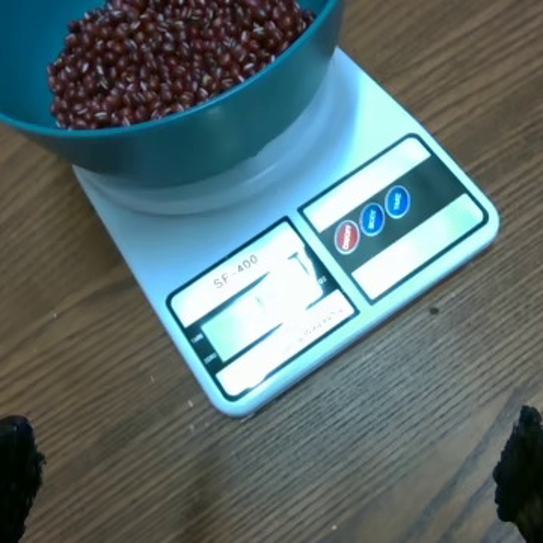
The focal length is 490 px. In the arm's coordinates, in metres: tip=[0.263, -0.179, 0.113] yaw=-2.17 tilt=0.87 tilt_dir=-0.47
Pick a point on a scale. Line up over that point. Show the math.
Scale: at (282, 251)
Where the gripper would land: (320, 467)
Error right in the image ~ -0.012 m
Error up in the image ~ 0.091 m
Image right, in the arm's axes = (cos(yaw), sin(yaw)) = (cos(-2.17), sin(-2.17)) = (-0.564, -0.826)
Image up, in the arm's axes = (-sin(yaw), cos(yaw)) = (0.826, -0.564)
Move = error right * image right + error up * image up = -0.012 * (-0.564, -0.826) + 0.091 * (0.826, -0.564) = (0.082, -0.041) m
Goal = tip + move = (0.263, -0.179) + (0.082, -0.041) = (0.345, -0.220) m
Distance to move = sqrt(0.082**2 + (-0.041)**2) = 0.092 m
Lined up already (within 0.02 m)? 0.092 >= 0.02, so no
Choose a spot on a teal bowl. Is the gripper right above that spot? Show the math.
Teal bowl: at (0, 36)
Where the gripper would land: (320, 467)
Error right in the image ~ -0.131 m
Error up in the image ~ 0.176 m
Image right, in the arm's axes = (cos(yaw), sin(yaw)) = (cos(-2.17), sin(-2.17)) = (-0.564, -0.826)
Image up, in the arm's axes = (-sin(yaw), cos(yaw)) = (0.826, -0.564)
Move = error right * image right + error up * image up = -0.131 * (-0.564, -0.826) + 0.176 * (0.826, -0.564) = (0.219, 0.009) m
Goal = tip + move = (0.263, -0.179) + (0.219, 0.009) = (0.482, -0.170) m
Distance to move = sqrt(0.219**2 + 0.009**2) = 0.219 m
Lined up (within 0.02 m)? 0.219 >= 0.02, so no
